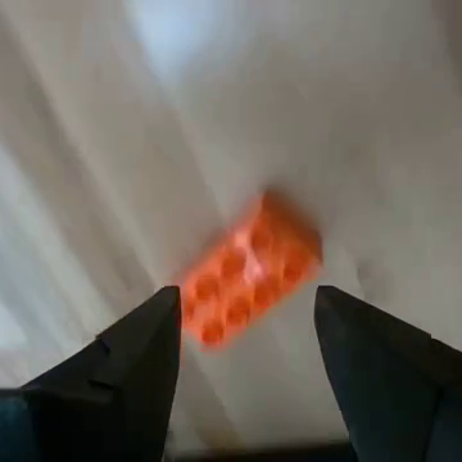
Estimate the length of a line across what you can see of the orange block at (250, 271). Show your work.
True size ≈ 7.1 cm
Edges: (190, 334), (304, 217)
Size in pixels = √((304 − 190)² + (334 − 217)²) = 163 px
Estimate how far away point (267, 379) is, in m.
0.216
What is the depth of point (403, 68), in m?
0.133
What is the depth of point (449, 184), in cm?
15.0
